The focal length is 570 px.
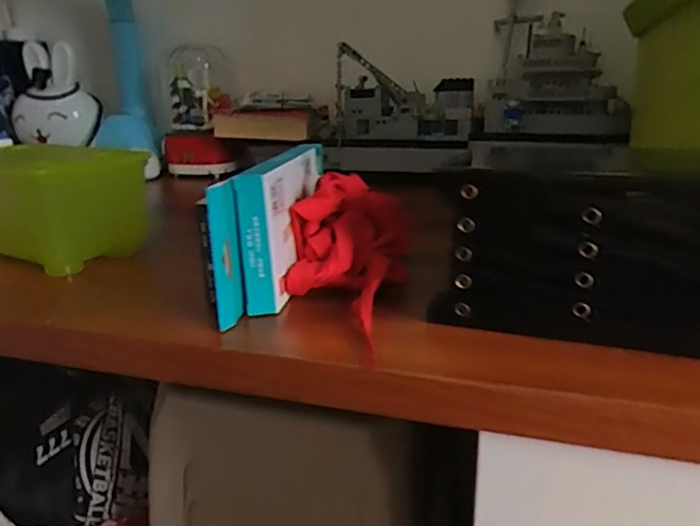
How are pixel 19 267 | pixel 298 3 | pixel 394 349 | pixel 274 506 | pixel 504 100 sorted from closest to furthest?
pixel 394 349, pixel 19 267, pixel 274 506, pixel 504 100, pixel 298 3

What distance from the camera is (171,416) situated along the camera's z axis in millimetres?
590

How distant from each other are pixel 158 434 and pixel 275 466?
13.4 cm

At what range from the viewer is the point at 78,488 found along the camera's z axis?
27.61 inches

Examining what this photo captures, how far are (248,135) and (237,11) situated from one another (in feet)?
0.567

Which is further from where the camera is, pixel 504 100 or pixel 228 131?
pixel 228 131

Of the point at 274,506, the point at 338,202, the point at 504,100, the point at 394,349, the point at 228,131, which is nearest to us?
the point at 394,349

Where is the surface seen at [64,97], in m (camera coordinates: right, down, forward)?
(-0.435, -0.253, 0.869)

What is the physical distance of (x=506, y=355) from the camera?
28.8 centimetres

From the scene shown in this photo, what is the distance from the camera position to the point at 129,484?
0.738 meters

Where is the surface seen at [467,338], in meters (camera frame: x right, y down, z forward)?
(0.064, 0.041, 0.308)

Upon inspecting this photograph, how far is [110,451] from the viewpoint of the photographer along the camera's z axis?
0.732 metres

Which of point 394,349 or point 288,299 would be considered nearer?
point 394,349

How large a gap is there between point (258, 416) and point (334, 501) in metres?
0.114

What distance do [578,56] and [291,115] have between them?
0.346 m

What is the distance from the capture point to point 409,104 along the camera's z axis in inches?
27.51

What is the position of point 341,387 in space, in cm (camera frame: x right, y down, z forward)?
(-0.4, 6.2, 28.3)

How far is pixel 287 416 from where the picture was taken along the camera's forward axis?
0.545m

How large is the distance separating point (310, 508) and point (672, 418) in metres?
0.416

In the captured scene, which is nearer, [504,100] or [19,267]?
[19,267]

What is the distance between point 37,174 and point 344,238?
0.763ft

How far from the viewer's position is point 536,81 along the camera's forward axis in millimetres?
642

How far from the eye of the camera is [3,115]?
0.979 meters
